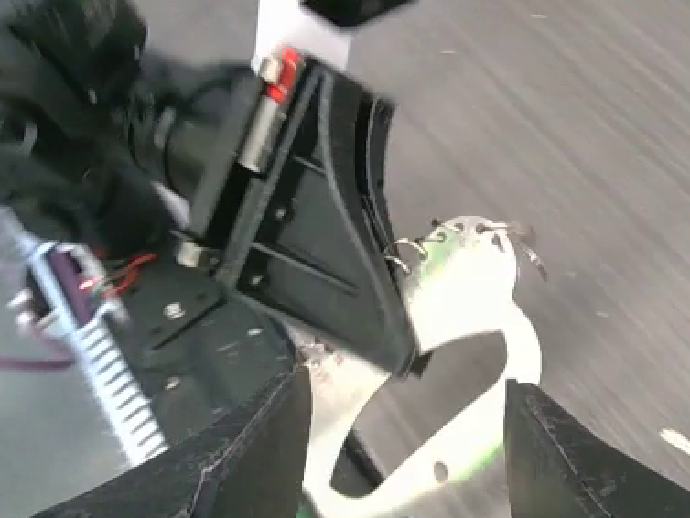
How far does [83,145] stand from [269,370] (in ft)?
0.649

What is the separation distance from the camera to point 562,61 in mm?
516

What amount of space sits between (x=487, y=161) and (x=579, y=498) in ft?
1.439

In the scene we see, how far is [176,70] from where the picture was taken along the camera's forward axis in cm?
32.5

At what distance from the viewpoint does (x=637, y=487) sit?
0.085 metres

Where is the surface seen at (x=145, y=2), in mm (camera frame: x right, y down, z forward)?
(-175, -225, 669)

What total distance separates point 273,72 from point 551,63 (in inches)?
12.17

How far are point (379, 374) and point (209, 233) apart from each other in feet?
0.290

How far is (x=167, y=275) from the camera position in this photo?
0.540 meters

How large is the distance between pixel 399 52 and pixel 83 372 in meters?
0.337

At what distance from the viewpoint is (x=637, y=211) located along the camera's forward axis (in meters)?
0.456

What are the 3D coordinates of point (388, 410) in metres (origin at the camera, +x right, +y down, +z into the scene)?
(0.029, 0.098, 0.456)

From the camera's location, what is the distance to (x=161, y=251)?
0.549 meters

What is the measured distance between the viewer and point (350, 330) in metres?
0.282

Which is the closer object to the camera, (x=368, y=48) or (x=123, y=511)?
(x=123, y=511)

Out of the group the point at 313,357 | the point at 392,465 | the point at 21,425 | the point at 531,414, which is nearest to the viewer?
the point at 531,414

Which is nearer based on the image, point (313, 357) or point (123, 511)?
point (123, 511)

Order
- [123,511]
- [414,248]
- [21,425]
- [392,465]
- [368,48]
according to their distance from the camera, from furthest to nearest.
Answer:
[368,48] > [21,425] > [392,465] > [414,248] > [123,511]

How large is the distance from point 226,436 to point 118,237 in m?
0.435

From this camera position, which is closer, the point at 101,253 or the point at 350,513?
the point at 350,513

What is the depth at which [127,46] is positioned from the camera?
31.0 cm

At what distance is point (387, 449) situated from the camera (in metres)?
0.446

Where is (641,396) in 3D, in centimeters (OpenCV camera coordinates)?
(17.8, 8.2, 41.1)
